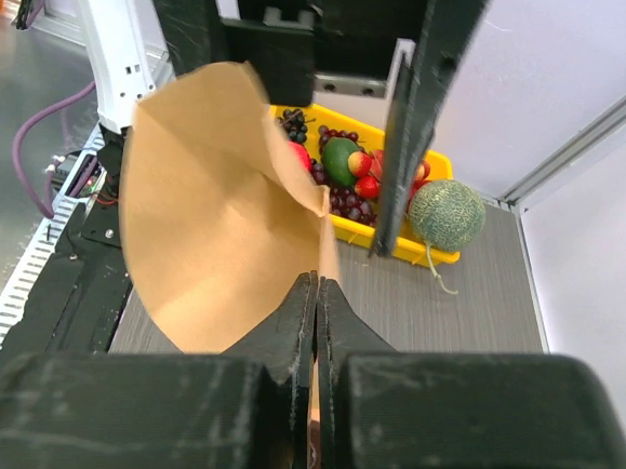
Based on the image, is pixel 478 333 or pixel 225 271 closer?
pixel 225 271

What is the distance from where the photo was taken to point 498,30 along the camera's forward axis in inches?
26.94

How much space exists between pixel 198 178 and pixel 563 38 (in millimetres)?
758

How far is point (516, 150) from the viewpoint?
0.885 metres

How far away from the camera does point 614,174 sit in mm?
758

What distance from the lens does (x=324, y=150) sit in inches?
28.36

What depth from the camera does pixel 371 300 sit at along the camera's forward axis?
2.219ft

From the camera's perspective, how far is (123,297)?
0.541 meters

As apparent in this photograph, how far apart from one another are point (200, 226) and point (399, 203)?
3.18 inches

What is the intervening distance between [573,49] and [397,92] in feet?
2.317

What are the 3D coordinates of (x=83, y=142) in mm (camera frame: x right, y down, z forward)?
(-340, -137, 632)

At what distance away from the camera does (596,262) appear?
74.4 centimetres

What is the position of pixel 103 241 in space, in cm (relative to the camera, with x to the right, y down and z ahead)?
(-27.6, 0.9, 56.2)

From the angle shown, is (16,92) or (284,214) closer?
(284,214)

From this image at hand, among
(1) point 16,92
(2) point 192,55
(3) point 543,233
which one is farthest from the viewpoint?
(3) point 543,233

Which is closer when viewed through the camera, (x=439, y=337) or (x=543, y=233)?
(x=439, y=337)

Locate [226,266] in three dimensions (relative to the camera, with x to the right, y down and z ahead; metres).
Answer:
(-0.034, 0.013, 0.169)

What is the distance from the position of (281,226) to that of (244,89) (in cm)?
5.3

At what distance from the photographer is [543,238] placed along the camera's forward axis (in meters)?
0.877

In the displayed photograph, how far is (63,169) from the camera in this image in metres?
0.601

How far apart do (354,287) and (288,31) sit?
1.736ft

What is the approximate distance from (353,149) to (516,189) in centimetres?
49.2

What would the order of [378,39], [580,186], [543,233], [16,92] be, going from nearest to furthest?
[378,39] → [16,92] → [580,186] → [543,233]
